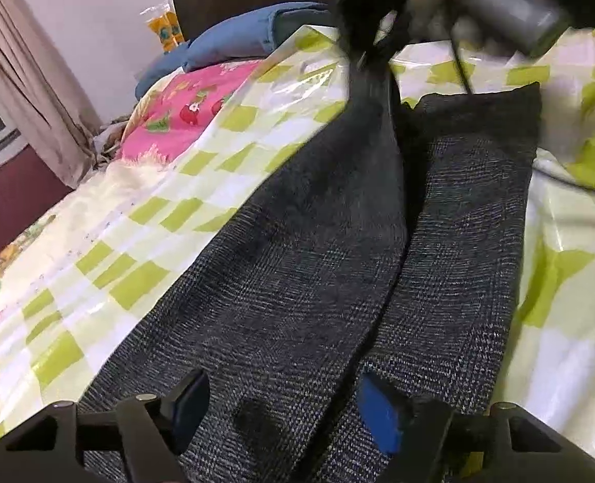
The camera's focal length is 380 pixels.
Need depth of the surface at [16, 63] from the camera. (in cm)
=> 144
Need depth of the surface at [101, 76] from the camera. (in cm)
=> 185
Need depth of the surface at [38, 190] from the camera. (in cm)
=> 167
